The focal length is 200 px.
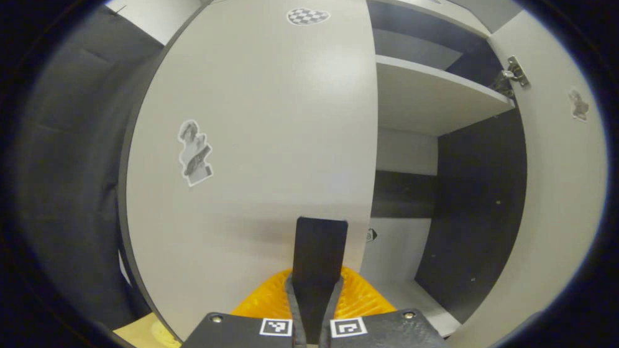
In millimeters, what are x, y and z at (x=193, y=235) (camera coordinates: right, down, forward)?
(-102, 62, 147)

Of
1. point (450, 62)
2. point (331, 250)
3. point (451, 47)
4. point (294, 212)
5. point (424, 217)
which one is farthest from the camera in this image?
point (424, 217)

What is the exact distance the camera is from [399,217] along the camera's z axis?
0.415m

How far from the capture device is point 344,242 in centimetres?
10.3

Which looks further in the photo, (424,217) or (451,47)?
(424,217)

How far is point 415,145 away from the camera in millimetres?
409

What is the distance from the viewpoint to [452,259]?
0.966 feet

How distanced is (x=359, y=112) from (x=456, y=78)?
178 millimetres

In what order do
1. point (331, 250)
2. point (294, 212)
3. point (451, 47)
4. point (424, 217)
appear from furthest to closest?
point (424, 217), point (451, 47), point (294, 212), point (331, 250)

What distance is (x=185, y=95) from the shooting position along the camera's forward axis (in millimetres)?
157

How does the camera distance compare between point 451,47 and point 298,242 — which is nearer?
point 298,242

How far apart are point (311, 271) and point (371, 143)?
11.0cm

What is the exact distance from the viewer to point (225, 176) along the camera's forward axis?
0.486 feet

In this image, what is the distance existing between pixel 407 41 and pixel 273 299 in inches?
17.72

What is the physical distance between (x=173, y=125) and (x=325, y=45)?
0.172 m

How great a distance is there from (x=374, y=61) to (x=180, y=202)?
22.8 centimetres

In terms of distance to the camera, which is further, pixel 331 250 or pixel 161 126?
pixel 161 126

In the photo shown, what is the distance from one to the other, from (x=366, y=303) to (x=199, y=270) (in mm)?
150

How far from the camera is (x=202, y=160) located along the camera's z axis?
150mm

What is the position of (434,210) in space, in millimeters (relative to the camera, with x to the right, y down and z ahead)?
(296, 101, 397)

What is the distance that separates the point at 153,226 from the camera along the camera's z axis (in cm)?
15.0

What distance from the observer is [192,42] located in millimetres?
164

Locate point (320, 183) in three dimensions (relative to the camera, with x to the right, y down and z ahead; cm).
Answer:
(0.8, 0.7, 14.4)
